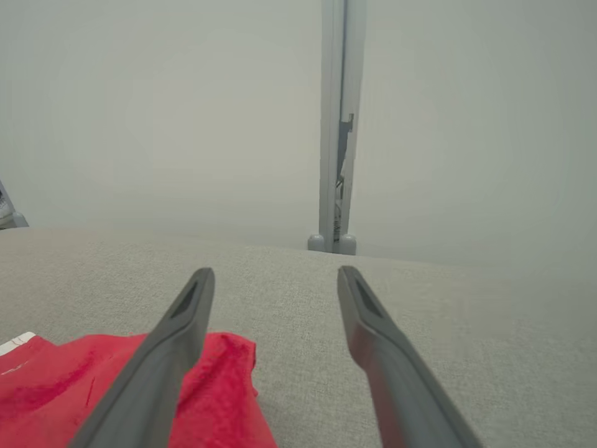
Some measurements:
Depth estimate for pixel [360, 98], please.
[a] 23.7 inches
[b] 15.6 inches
a
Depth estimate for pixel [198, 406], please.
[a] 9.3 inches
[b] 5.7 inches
b
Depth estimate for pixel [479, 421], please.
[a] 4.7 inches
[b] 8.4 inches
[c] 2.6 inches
b
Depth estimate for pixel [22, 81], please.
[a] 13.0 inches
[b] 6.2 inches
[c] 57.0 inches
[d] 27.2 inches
d
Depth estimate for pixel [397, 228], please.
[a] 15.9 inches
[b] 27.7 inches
b
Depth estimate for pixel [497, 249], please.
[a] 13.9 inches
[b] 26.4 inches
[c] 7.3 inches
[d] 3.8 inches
b
